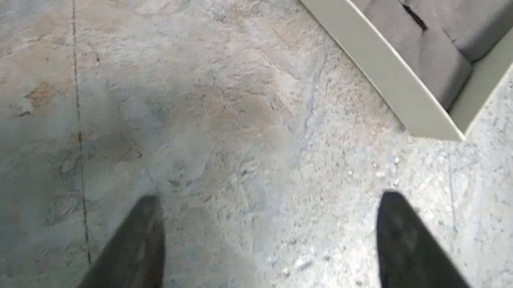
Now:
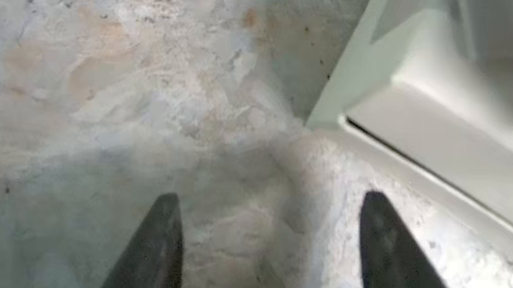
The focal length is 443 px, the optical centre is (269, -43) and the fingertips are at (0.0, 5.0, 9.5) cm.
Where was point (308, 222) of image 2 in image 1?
[302, 72]
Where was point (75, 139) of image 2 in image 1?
[141, 25]
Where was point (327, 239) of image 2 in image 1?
[315, 82]
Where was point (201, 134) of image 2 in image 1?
[227, 19]
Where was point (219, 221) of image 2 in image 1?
[243, 73]
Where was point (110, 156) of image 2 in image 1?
[166, 35]
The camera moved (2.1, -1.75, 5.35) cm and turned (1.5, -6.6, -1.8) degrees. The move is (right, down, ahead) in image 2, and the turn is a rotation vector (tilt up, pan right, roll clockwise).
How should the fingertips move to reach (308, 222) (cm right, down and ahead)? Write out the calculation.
Match in image 1: (302, 72)
Lens distortion: small
Without the rotation = (302, 72) rotated by (-1.5, 6.6, 1.8) degrees = (350, 88)
Shift in y = 88 - 222 = -134 px
Pixels from centre = 88 - (-43) = 131 px
Depth = (focal length * move down - pixels from centre * move ahead) / shift = (443 * (-1.75) - 131 * 5.35) / (-134) = (-775.25 - 700.85) / (-134) = -1476.1 / (-134) = 11.0 cm
Right of the camera: about 1.0 cm
Down from the camera: about 6.2 cm
Offset = (right, down, depth) - fingertips = (1.0, 6.2, 11.0) - (0.0, 5.0, 9.5) = (1.0, 1.2, 1.5) cm
Would the fingertips close on that exact spot? maybe
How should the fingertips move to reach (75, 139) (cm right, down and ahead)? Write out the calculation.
Match in image 1: (141, 25)
Lens distortion: small
Without the rotation = (141, 25) rotated by (-1.5, 6.6, 1.8) degrees = (192, 32)
Shift in x = 192 - 75 = 117 px
Pixels from centre = 192 - 269 = -77 px
Depth = (focal length * move right - pixels from centre * move ahead) / shift = (443 * 2.1 - (-77) * 5.35) / 117 = (930.3 - (-411.95)) / 117 = 1342.25 / 117 = 11.5 cm
Right of the camera: about -5.0 cm
Down from the camera: about 4.4 cm
Offset = (right, down, depth) - fingertips = (-5.0, 4.4, 11.5) - (0.0, 5.0, 9.5) = (-5.0, -0.6, 2.0) cm
Would the fingertips close on that exact spot? no
